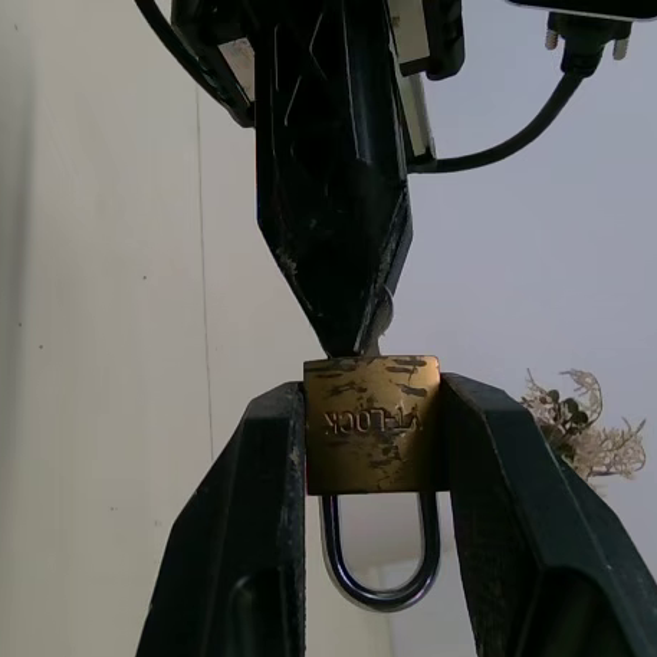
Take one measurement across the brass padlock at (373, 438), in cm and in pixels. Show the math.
Real size ≈ 2.2 cm
Endpoints: (371, 357), (375, 492)
Size in pixels = √((375 - 371)² + (492 - 357)²) = 135 px
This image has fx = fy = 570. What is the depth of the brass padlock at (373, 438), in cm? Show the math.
Distance from the camera = focal length · real size / size in pixels = 570 · 2.2 / 135 = 9.3 cm
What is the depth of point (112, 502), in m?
0.248
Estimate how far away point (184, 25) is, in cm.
11.7
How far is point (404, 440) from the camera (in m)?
0.093
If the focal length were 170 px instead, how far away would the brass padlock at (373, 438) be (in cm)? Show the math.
Distance from the camera = focal length · real size / size in pixels = 170 · 2.2 / 135 = 2.8 cm
